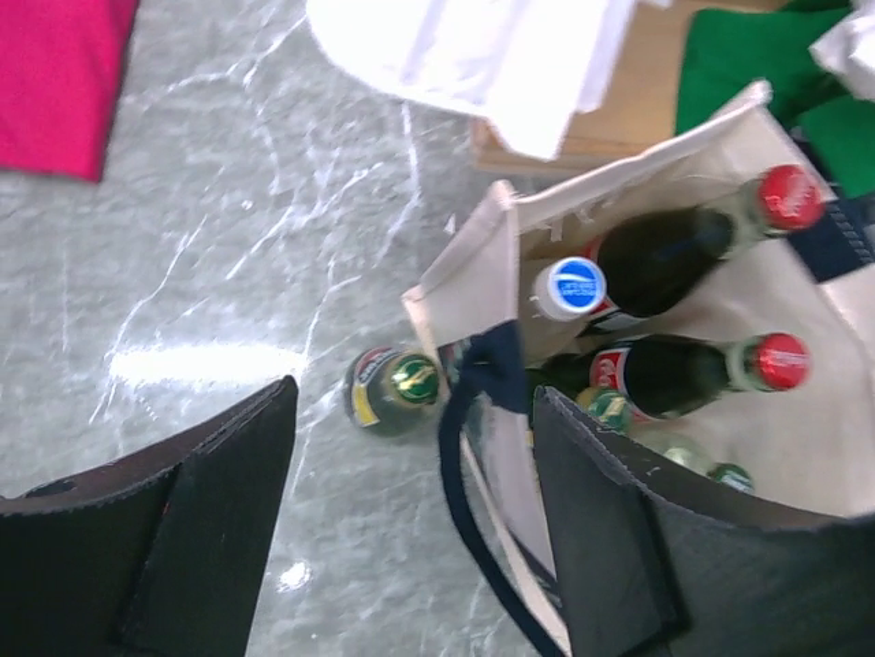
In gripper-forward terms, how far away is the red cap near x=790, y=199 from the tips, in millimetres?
98 mm
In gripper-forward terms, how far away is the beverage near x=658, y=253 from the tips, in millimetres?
130 mm
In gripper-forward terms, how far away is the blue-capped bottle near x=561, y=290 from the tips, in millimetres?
108 mm
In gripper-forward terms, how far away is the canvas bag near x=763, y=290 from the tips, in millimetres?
128 mm
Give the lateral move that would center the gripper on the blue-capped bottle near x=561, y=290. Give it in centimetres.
right 6.8 cm
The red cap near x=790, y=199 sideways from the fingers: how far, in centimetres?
right 14.8 cm
